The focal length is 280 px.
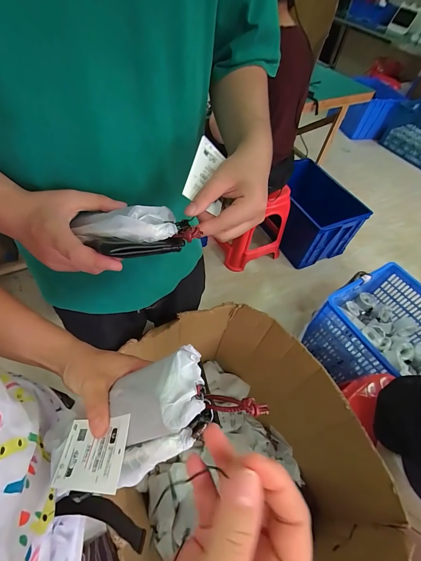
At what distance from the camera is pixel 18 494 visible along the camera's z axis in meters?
0.206

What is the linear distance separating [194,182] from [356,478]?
831 millimetres

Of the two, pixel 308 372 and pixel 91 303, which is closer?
pixel 91 303

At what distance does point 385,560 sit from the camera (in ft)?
1.794

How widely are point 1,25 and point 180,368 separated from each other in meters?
0.352

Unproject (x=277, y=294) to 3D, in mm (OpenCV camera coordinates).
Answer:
(396, 81, 1634)

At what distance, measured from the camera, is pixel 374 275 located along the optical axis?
128.8 cm

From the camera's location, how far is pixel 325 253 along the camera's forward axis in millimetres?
1762

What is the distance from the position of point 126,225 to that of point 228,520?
253 millimetres

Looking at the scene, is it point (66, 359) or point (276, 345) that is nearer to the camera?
point (66, 359)

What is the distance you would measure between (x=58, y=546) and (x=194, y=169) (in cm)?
42.4

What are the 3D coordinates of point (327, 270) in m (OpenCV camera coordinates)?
(0.775, -0.069, 1.836)

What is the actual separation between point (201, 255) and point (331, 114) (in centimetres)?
186.2

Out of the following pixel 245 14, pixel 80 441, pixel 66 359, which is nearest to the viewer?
pixel 80 441

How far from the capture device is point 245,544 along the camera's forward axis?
0.404 ft

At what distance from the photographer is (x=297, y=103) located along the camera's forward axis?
1.152 m

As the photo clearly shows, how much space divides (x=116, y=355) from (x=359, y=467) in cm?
70.7

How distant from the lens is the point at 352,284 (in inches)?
47.31

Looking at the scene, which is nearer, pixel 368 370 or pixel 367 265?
pixel 368 370

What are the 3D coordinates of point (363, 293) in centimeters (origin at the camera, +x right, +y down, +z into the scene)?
(78.5, 6.7, 143.0)

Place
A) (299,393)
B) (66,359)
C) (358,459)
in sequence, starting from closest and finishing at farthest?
(66,359) → (358,459) → (299,393)

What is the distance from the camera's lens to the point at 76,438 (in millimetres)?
267

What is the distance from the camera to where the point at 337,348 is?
1239mm
